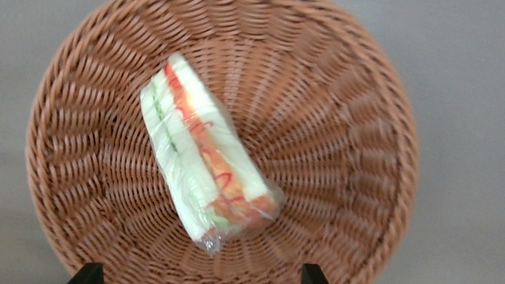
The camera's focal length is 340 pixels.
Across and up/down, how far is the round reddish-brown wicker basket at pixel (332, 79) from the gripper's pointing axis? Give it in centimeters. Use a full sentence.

To line the gripper up with the round reddish-brown wicker basket at pixel (332, 79) in its own frame, it should move 9.2 centimeters to the right and 9.8 centimeters up.

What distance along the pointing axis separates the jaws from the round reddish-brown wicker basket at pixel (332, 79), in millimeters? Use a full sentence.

The forward distance from the fingertips along the tool axis to the round reddish-brown wicker basket at pixel (332, 79) is 114 millimeters.

